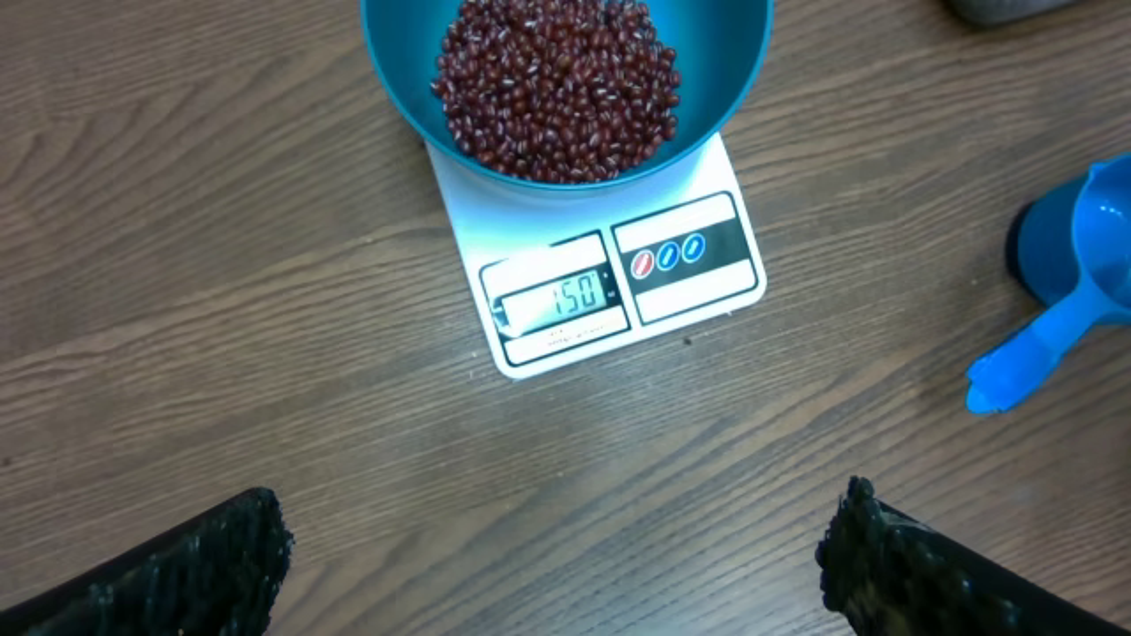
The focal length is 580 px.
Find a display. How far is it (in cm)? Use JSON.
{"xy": [562, 299], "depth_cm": 30.3}
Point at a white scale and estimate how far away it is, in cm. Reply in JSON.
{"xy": [607, 265], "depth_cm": 30.3}
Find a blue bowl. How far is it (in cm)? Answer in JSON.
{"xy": [716, 29], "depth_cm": 27.1}
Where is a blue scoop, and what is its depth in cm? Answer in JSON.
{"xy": [1073, 235], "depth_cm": 28.2}
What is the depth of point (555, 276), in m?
0.302
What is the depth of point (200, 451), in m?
0.309
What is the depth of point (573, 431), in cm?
31.4
